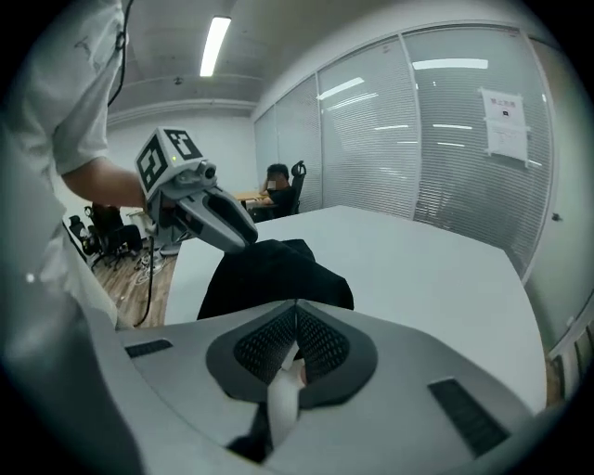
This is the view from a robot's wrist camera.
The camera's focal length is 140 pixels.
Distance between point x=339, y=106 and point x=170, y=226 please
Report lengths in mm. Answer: Around 1813 millimetres.
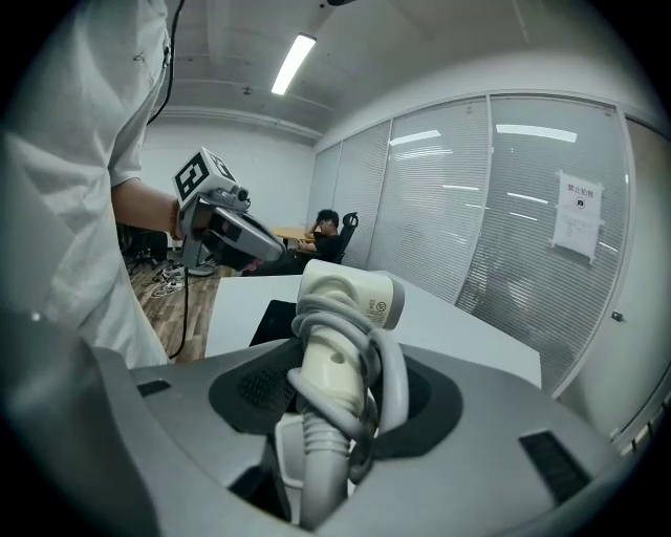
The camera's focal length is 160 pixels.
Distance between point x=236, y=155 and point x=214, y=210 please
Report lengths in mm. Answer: Around 3704 millimetres.
